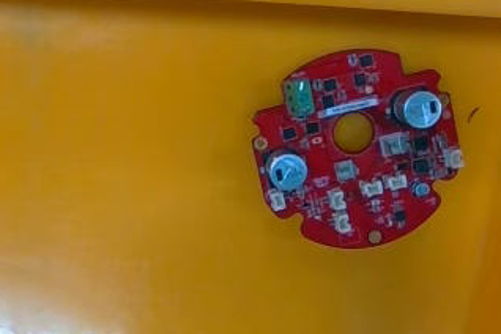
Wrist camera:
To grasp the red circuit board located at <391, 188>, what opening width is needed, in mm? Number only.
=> 90
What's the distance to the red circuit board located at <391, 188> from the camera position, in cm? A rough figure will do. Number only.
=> 28
